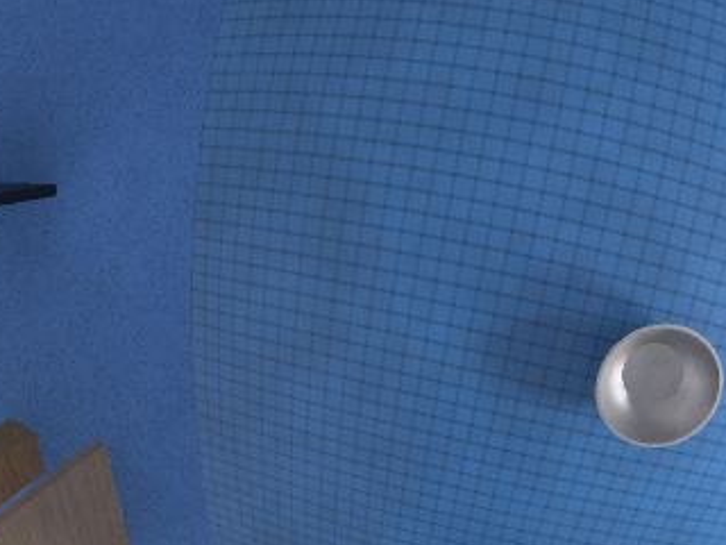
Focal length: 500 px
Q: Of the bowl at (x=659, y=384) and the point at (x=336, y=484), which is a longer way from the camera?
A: The point at (x=336, y=484).
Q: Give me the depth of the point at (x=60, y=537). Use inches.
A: 49.7 in.
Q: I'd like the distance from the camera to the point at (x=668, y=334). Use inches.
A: 12.3 in.
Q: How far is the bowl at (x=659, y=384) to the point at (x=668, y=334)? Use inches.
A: 1.7 in.
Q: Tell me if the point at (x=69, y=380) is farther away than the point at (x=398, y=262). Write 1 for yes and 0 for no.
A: 1
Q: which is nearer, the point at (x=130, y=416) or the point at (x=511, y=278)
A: The point at (x=511, y=278).
